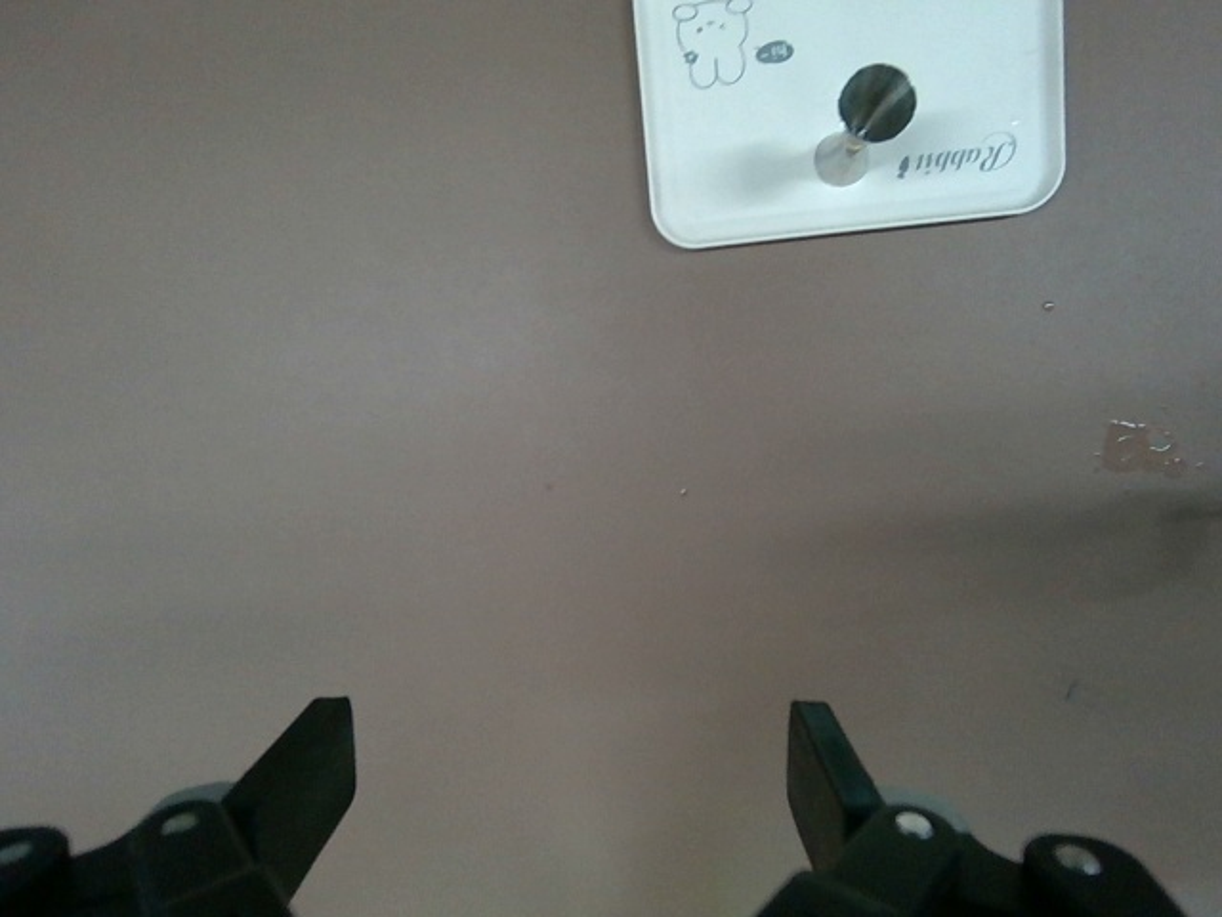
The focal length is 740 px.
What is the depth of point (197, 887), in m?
0.089
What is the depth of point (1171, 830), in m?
0.611
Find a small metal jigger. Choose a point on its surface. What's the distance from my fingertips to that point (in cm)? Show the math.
Where the fingertips would meet: pixel (570, 746), depth ≈ 16.4 cm
Small metal jigger: pixel (881, 96), depth ≈ 44.9 cm
Forward = object depth - fingertip depth = 44.9 - 16.4 = 28.5 cm
Right of the fingertips ≈ 17.2 cm
Down from the fingertips ≈ -28.8 cm
Distance = √(forward² + right² + down²) = √(28.5² + 17.2² + (-28.8)²) = 44.0 cm
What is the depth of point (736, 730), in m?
0.635
